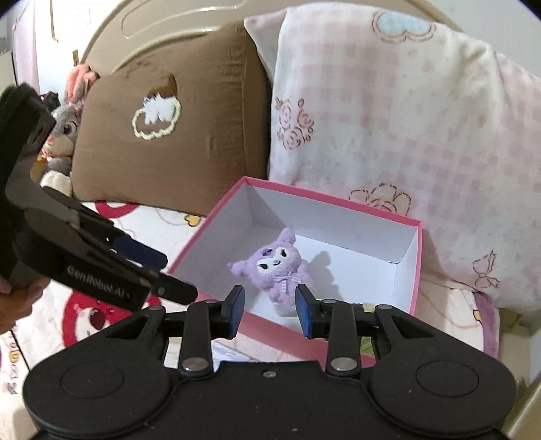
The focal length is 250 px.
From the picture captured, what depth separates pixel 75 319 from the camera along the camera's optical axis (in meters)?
0.356

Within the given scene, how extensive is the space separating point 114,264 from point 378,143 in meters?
0.315

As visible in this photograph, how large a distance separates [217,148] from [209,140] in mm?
20

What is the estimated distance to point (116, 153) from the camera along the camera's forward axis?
1.569ft

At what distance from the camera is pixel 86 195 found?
57.3cm

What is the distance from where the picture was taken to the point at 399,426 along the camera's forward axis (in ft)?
0.111

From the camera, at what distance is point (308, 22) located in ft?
0.762

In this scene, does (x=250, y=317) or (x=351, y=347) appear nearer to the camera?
(x=351, y=347)

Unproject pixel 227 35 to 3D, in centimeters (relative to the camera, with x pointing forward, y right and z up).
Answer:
(29.8, -6.4, 31.1)

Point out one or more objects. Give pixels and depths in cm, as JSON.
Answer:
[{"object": "pink checked pillow", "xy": [389, 135], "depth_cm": 27.7}, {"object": "grey bunny plush", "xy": [64, 132], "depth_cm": 55.2}, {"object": "box", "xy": [418, 264], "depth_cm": 26.8}, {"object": "brown pillow", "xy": [169, 135], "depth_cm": 40.2}]

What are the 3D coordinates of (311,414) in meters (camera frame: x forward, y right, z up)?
(0.041, 0.009, -0.036)

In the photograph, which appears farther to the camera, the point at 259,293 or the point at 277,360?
the point at 259,293

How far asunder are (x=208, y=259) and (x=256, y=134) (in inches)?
8.45

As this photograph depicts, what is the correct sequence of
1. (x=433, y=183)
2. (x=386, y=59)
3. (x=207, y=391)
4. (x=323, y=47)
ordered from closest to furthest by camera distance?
(x=207, y=391) → (x=386, y=59) → (x=323, y=47) → (x=433, y=183)

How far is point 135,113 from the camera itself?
16.71 inches

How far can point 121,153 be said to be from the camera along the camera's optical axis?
471 mm

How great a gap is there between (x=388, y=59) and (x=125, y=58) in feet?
2.136

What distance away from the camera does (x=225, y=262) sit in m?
0.418
